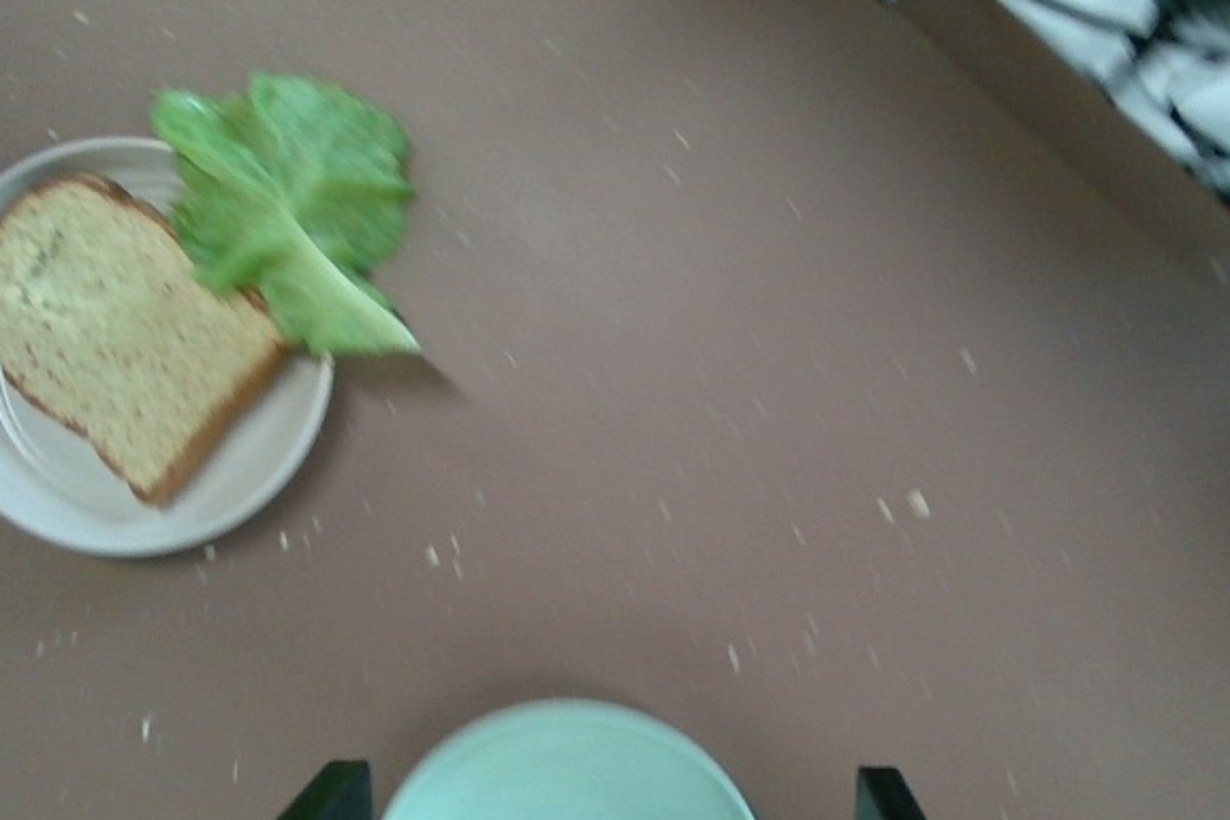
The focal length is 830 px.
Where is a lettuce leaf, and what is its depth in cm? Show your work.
Location: (297, 191)
Endpoints: (280, 75), (287, 337)
Size in the image = sqrt((287 - 280)**2 + (337 - 75)**2) = 262 px
Actual size ~ 13.4 cm
Distance from the camera = focal length * actual size / size in the image = 830 * 13.4 / 262 = 42.5 cm
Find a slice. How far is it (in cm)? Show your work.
Location: (146, 361)
Endpoints: (41, 407), (183, 250)
Size in the image = sqrt((183 - 41)**2 + (407 - 250)**2) = 212 px
Actual size ~ 10.4 cm
Distance from the camera = focal length * actual size / size in the image = 830 * 10.4 / 212 = 40.7 cm
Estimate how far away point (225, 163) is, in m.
0.39
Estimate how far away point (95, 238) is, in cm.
39.4
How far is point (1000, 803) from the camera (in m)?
0.42
